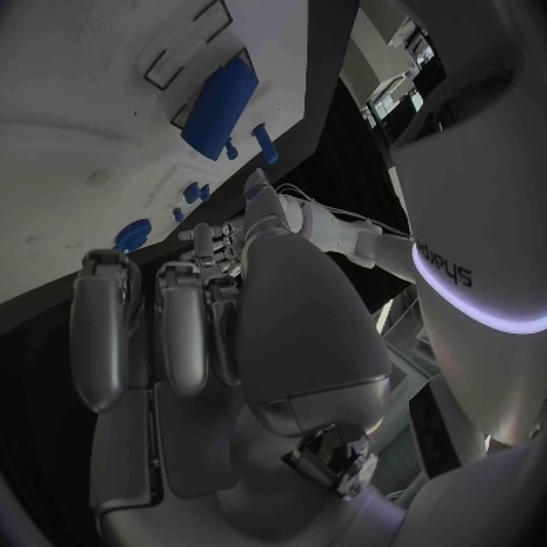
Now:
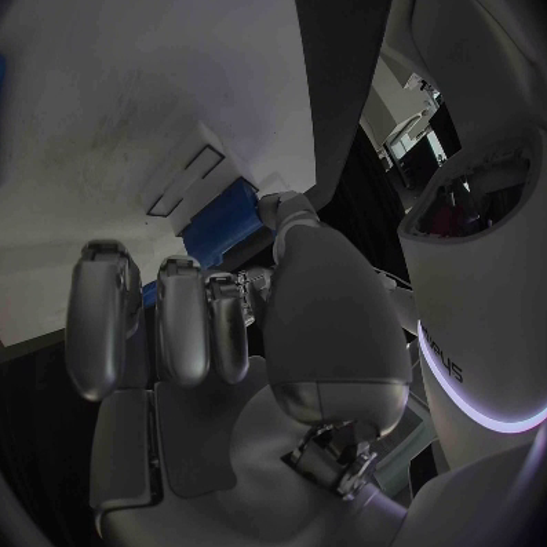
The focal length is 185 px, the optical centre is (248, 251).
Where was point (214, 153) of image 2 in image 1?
[223, 12]
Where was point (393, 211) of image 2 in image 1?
[376, 169]
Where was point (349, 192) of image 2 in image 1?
[331, 148]
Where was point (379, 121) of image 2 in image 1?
[362, 79]
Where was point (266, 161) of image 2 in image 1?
[264, 60]
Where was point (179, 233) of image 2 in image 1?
[175, 118]
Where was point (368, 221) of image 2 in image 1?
[351, 177]
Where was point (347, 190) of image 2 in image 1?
[330, 147]
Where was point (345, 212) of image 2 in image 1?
[327, 169]
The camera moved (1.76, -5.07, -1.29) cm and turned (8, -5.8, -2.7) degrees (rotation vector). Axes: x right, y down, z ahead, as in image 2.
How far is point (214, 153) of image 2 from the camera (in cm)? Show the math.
Match in image 1: (223, 12)
Lens distortion: too large to triangulate
Depth by eye ≈ 9.4 cm
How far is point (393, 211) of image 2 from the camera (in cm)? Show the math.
Match in image 1: (376, 169)
Lens distortion: too large to triangulate
Depth by eye ≈ 102.6 cm
